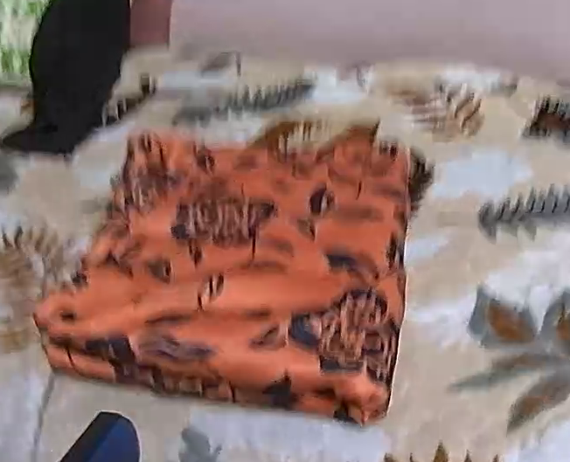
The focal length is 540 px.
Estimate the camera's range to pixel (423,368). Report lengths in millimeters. 347mm
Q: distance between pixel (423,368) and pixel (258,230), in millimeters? 155mm
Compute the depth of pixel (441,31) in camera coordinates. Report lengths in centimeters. 69.3cm
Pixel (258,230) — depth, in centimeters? 39.9cm
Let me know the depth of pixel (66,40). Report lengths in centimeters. 65.5cm
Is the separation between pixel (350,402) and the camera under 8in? no
